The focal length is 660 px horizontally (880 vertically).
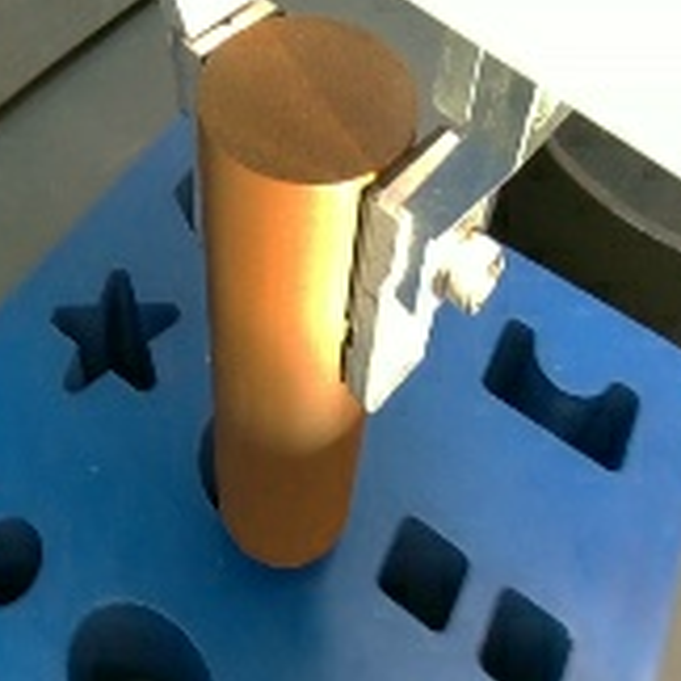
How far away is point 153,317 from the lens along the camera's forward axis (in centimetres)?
23.9

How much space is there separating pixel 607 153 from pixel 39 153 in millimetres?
301

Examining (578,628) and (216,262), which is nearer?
(216,262)

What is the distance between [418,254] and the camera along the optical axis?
110 millimetres

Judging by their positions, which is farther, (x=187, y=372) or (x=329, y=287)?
(x=187, y=372)

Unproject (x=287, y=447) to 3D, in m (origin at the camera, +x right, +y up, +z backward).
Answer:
(-0.012, -0.018, -0.147)

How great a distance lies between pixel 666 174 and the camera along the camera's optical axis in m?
0.361

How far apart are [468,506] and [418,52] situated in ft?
0.939

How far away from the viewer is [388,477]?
0.212m

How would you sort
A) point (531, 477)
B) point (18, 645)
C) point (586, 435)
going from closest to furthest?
point (18, 645) < point (531, 477) < point (586, 435)

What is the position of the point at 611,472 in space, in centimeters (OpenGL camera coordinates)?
(9.3, -3.5, -23.6)

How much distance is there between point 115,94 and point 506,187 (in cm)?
22.3

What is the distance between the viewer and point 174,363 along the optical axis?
0.734 feet

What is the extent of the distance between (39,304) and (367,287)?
0.520ft

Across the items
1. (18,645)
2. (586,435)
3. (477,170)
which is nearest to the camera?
(477,170)

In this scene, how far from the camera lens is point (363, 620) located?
18.7 cm

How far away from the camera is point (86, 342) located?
24.0 centimetres

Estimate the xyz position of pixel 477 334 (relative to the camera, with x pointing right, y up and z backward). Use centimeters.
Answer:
(4.9, 0.1, -24.9)

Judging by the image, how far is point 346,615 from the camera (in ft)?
0.612

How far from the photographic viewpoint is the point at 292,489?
15.6 cm

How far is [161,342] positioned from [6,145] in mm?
186

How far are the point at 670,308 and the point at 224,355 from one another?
0.218 metres
